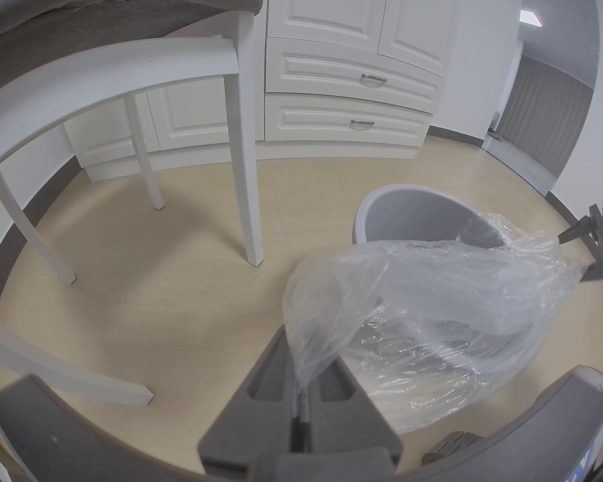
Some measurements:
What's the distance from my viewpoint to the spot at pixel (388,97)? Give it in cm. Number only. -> 62.4
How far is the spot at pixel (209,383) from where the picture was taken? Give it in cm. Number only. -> 25.4
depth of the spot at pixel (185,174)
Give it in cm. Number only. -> 63.6
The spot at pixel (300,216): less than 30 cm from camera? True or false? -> False
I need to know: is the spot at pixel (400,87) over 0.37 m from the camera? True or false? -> True
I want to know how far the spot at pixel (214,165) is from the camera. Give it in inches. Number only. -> 27.3
